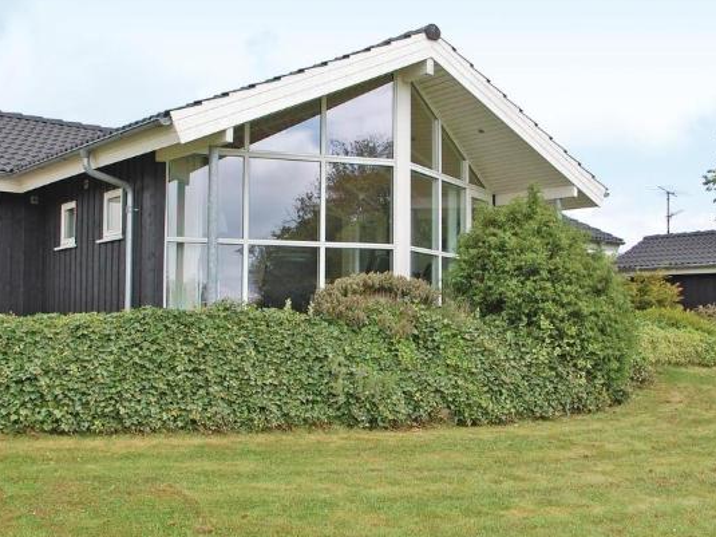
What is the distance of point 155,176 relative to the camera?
453 inches

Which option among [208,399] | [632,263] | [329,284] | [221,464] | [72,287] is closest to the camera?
[221,464]

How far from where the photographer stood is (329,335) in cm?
973

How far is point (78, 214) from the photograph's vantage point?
13314 mm

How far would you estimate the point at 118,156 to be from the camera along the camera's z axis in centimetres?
1134

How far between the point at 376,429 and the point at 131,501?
12.4 ft

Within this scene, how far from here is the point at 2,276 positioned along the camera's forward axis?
46.2 ft

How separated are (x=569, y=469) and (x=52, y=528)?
433cm

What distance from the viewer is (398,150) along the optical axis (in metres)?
13.2

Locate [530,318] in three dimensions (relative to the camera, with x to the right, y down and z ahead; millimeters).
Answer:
(2174, 625, 10942)

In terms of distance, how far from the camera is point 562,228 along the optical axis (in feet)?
37.4

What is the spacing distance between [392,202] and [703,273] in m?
14.3

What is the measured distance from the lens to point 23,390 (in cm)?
852

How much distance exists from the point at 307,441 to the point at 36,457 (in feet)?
8.39

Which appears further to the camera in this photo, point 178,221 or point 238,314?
point 178,221

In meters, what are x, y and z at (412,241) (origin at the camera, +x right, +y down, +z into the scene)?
(0.86, -0.42, 13.60)

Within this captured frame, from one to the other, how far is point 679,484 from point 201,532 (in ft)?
13.0

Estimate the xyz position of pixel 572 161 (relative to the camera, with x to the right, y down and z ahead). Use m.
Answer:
(3.73, -1.87, 15.17)

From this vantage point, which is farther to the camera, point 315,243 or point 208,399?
point 315,243

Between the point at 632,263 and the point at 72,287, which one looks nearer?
the point at 72,287

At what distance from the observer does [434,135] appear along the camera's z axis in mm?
14390

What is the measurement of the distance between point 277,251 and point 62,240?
4041 mm

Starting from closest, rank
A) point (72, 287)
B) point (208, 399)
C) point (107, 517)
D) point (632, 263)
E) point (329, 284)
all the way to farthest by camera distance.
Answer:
point (107, 517) < point (208, 399) < point (329, 284) < point (72, 287) < point (632, 263)
